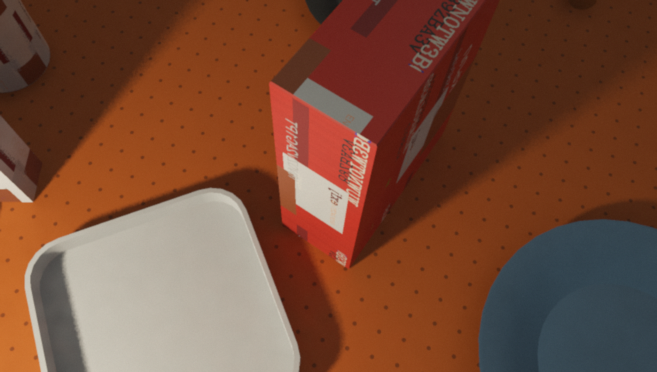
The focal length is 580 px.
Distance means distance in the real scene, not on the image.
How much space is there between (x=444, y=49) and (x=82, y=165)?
344mm

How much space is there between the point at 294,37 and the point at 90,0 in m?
0.214

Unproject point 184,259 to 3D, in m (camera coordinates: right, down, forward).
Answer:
(-0.118, 0.060, 0.471)

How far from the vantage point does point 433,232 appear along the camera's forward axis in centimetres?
49.3

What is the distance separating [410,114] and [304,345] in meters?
0.217

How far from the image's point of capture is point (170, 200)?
18.66 inches

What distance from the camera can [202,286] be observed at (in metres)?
0.462

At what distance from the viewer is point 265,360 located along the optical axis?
1.441 ft

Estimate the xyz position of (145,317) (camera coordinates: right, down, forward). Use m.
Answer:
(-0.143, 0.103, 0.450)

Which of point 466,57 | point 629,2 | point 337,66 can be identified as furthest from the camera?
point 629,2

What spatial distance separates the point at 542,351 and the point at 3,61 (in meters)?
0.510

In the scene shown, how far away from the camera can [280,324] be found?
45.2 centimetres

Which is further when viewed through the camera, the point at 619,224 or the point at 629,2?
the point at 629,2

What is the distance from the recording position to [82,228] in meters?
0.483

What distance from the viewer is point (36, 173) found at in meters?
0.495

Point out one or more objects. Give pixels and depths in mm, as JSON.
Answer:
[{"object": "box", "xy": [367, 111], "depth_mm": 298}]

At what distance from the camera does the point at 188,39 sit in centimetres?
57.2

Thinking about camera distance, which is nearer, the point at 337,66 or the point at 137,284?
the point at 337,66
